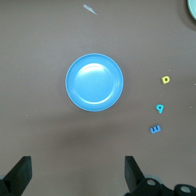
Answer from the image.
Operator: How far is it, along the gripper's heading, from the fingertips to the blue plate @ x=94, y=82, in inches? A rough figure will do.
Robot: Approximately 16 in
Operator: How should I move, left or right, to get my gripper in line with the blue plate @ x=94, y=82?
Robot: Right
